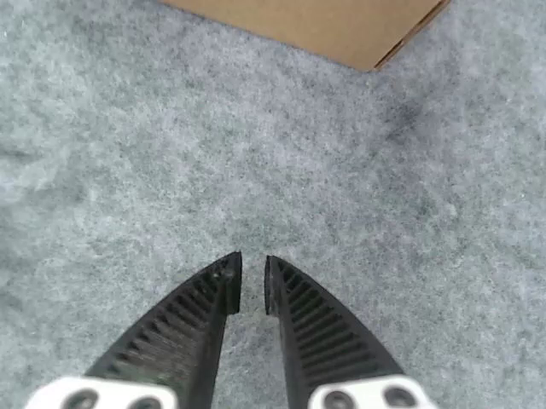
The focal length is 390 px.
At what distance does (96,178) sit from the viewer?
192 millimetres

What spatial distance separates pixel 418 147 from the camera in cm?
22.4

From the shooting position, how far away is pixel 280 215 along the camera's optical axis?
0.21 meters

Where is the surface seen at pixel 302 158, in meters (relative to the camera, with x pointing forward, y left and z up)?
(0.211, -0.018, 0.023)

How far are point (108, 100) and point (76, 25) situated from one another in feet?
0.13

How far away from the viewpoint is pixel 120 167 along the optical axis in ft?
0.63

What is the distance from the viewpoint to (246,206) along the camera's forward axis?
20.4 cm

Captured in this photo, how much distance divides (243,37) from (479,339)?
0.706 feet

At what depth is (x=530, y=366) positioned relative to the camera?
0.747 ft

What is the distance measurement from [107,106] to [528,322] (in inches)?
10.46

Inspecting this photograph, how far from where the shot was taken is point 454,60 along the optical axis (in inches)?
9.14

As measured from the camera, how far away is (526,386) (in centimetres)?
22.7

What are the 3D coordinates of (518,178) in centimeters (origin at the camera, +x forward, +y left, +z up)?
(23.4, -15.0, 1.3)

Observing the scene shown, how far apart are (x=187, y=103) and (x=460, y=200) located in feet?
0.54

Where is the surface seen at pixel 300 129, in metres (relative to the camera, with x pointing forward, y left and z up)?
(0.212, -0.018, 0.039)

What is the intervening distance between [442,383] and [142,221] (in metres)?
0.18

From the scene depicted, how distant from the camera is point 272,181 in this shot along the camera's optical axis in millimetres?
208

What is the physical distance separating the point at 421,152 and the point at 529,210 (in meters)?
0.08
